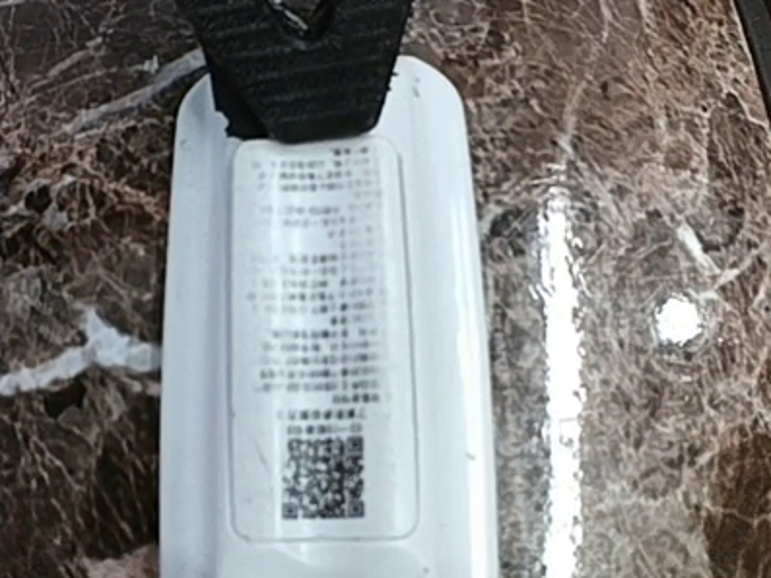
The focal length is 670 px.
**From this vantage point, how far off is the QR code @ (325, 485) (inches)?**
3.3 inches.

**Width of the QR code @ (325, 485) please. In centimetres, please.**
1.0 centimetres.

